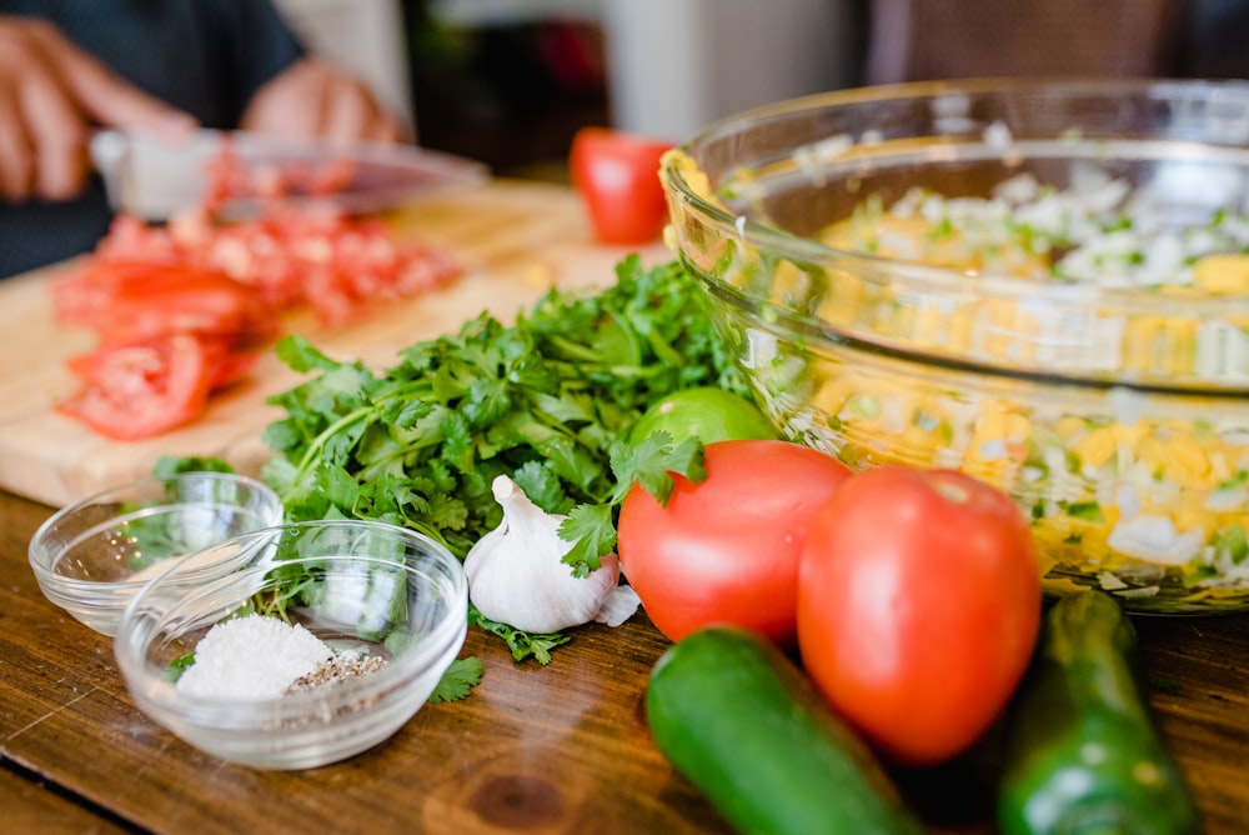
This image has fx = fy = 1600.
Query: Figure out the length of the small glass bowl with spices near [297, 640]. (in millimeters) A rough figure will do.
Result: It comes to about 95 mm.
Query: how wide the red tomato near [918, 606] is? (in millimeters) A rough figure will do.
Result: Probably around 57 mm.
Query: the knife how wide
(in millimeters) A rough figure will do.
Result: I'd put it at 40 mm.
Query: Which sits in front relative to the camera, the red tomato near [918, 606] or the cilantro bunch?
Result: The nearer one is the red tomato.
